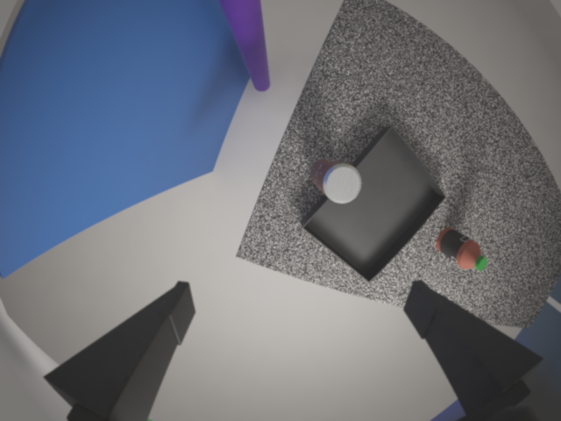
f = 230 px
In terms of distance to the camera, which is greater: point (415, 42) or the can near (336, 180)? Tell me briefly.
Probably point (415, 42).

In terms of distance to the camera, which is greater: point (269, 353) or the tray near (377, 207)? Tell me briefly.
Probably point (269, 353).

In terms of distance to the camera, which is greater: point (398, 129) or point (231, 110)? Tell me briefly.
Probably point (231, 110).

